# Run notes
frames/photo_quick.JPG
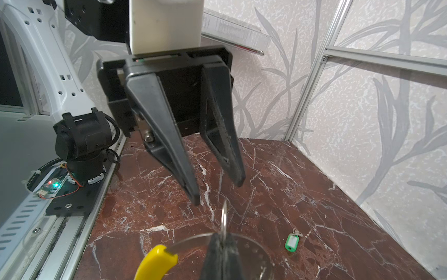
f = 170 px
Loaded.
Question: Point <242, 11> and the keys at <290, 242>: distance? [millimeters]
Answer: ~676 mm

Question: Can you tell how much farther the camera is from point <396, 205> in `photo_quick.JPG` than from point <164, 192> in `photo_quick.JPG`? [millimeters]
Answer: Something like 78 mm.

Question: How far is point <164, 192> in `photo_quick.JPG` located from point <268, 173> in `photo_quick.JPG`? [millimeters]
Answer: 342 mm or so.

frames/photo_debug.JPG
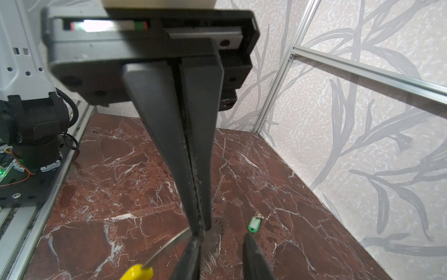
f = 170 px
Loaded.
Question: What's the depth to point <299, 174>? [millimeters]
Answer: Approximately 704 mm.

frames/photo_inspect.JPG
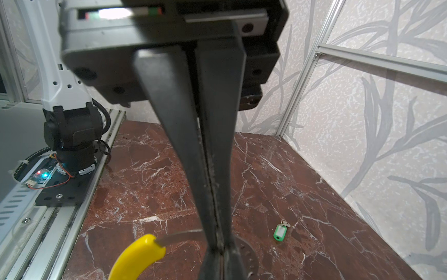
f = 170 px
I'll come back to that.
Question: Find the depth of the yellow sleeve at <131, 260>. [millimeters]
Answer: Somewhere near 97 mm.

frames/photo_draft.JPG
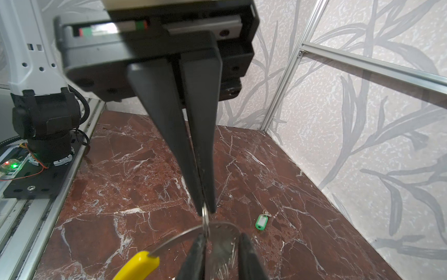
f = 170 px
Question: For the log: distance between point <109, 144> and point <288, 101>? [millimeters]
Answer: Looks like 737 mm.

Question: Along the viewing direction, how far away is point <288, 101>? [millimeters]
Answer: It's 832 mm away.

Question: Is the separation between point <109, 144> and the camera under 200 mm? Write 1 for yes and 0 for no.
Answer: 0

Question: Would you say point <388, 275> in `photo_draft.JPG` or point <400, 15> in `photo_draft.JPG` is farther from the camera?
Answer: Farther: point <400, 15> in `photo_draft.JPG`

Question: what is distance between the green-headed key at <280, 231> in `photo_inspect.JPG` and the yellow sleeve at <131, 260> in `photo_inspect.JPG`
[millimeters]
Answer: ~378 mm

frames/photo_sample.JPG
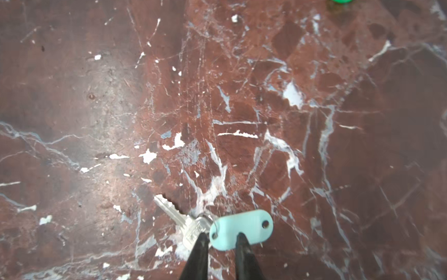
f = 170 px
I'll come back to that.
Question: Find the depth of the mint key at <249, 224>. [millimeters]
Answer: Around 133 mm.

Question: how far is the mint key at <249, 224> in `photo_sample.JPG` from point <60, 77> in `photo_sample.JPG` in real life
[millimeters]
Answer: approx 177 mm

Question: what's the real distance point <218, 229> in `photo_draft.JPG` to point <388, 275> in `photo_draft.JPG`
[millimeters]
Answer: About 569 mm.

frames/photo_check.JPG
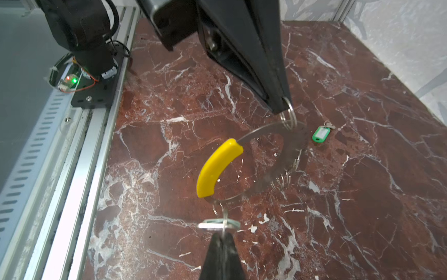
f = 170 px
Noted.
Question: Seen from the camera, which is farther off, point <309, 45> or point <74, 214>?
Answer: The more distant is point <309, 45>.

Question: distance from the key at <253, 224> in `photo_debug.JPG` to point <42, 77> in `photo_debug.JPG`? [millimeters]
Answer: Looks like 487 mm.

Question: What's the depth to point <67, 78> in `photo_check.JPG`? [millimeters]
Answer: Around 361 mm.

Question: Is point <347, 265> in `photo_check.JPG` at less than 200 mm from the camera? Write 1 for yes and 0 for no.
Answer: 0

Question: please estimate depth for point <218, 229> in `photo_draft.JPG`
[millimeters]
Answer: 98 mm, roughly.

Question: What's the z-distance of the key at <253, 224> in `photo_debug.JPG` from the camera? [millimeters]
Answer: It's roughly 418 mm from the lens.

